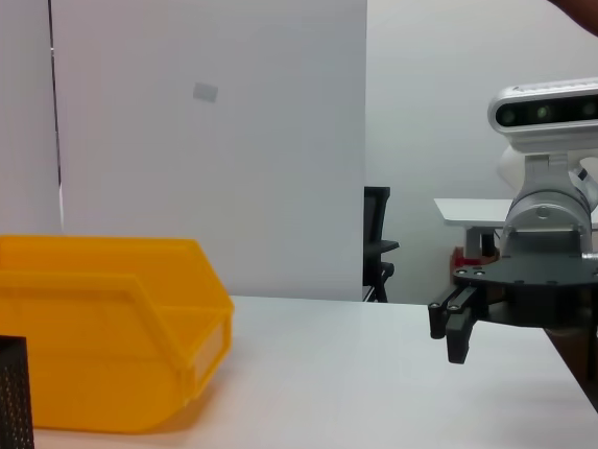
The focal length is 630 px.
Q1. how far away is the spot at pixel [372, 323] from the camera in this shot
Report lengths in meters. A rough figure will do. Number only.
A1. 0.71

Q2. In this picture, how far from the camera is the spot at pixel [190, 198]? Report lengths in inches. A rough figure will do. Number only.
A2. 33

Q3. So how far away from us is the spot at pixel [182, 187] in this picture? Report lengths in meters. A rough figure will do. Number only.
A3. 0.84

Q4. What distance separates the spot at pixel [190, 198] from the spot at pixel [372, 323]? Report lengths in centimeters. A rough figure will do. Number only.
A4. 30

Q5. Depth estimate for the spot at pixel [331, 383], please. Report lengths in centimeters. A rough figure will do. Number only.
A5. 55

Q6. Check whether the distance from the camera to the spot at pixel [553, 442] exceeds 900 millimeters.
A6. No

